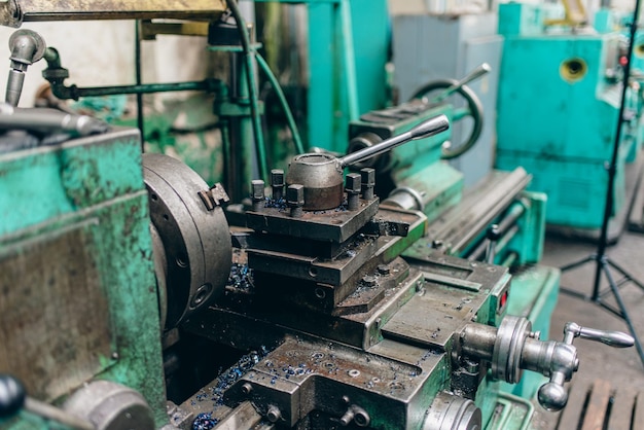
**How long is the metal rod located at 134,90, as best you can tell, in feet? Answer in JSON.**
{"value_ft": 1.1}

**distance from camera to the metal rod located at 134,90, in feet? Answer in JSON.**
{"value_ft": 6.3}

